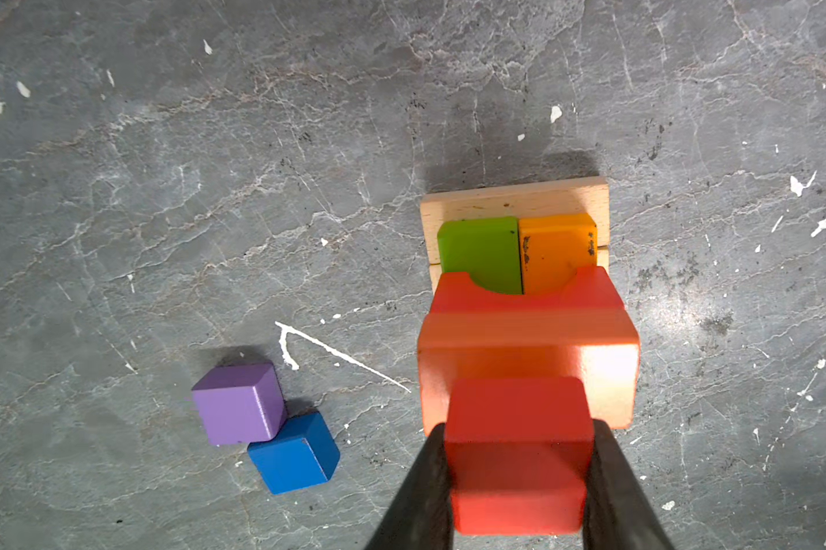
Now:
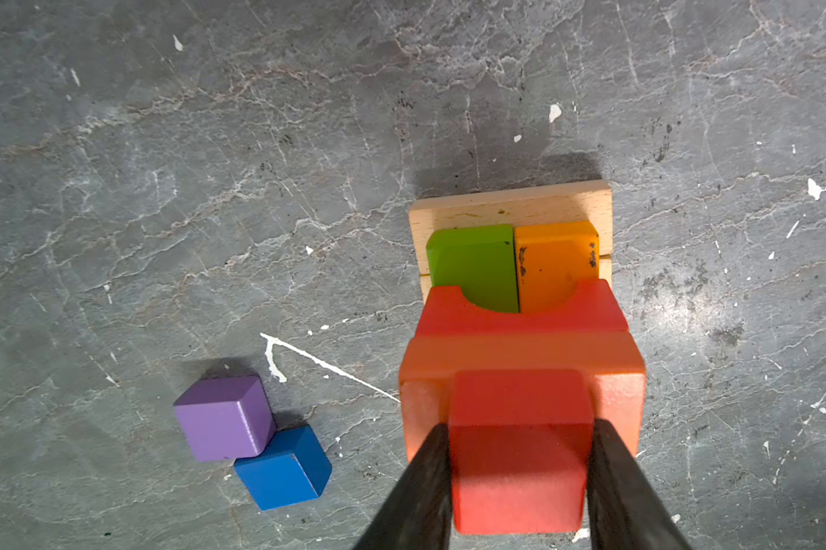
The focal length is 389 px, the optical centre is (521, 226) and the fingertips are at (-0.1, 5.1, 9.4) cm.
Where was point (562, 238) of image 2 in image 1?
[562, 228]
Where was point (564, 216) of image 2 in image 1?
[565, 208]
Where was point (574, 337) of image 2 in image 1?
[575, 316]
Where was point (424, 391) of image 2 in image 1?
[437, 362]
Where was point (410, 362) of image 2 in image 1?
[425, 337]
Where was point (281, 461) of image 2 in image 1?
[293, 445]
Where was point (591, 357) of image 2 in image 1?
[591, 332]
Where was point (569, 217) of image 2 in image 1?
[569, 210]
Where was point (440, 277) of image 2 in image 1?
[449, 264]
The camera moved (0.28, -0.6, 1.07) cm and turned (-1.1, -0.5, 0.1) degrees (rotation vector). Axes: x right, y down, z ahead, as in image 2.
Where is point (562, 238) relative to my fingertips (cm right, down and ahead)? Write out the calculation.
Match in image 1: (562, 228)
Lens distortion: small
Corrected for the turn = (562, 228) rotated by (1.1, 0.5, -0.1) degrees = (565, 220)
Parallax in y = 220 − 238 = -18 px
Pixels from centre = 220 − 226 = -6 px
Depth = (focal length × move down − pixels from centre × move ahead) ÷ parallax = (389 × (-0.6) − (-6) × 1.07) ÷ (-18) = (-233.4 − (-6.42)) ÷ (-18) = -226.98 ÷ (-18) = 12.6 cm
Right of the camera = (x − centre x) × depth ÷ focal length = (562 − 521) × 12.6 ÷ 389 = 1.3 cm
Down from the camera = (y − centre y) × depth ÷ focal length = (238 − 226) × 12.6 ÷ 389 = 0.4 cm
From the fingertips = (right, down, depth) − fingertips = (1.3, 0.4, 12.6) − (-0.1, 5.1, 9.4) = (1.4, -4.7, 3.2) cm
If I closed now, would that point be between the fingertips? no
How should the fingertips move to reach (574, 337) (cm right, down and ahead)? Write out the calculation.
Match in image 1: (575, 316)
Lens distortion: small
Corrected for the turn = (575, 316) rotated by (1.1, 0.5, -0.1) degrees = (578, 308)
Parallax in y = 308 − 337 = -29 px
Pixels from centre = 308 − 226 = 82 px
Depth = (focal length × move down − pixels from centre × move ahead) ÷ parallax = (389 × (-0.6) − 82 × 1.07) ÷ (-29) = (-233.4 − 87.74) ÷ (-29) = -321.14 ÷ (-29) = 11.1 cm
Right of the camera ≈ 1.5 cm
Down from the camera ≈ 3.0 cm
From the fingertips = (right, down, depth) − fingertips = (1.5, 3.0, 11.1) − (-0.1, 5.1, 9.4) = (1.6, -2.1, 1.7) cm
If I closed now, would that point be between the fingertips? no
